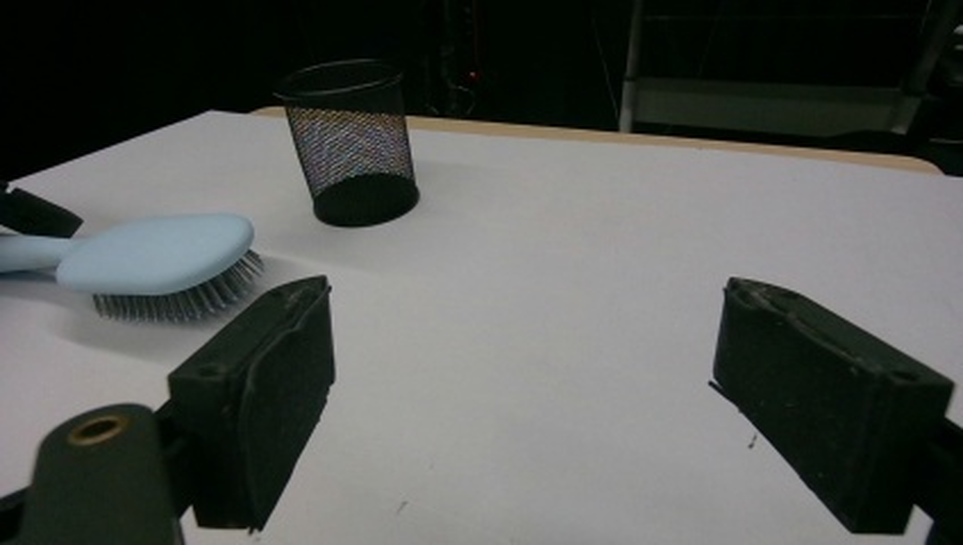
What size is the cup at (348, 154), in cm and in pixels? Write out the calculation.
Actual span ~ 12.5 cm
Edge pixels: (335, 62), (359, 226)
Span in the image = sqrt((359 - 335)**2 + (226 - 62)**2) = 166 px
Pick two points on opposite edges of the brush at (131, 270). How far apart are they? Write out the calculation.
Actual span ~ 6.0 cm
Edge pixels: (128, 223), (136, 321)
Span in the image = sqrt((136 - 128)**2 + (321 - 223)**2) = 98 px
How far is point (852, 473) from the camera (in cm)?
6.7
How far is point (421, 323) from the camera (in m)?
0.268
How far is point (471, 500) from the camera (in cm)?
18.3
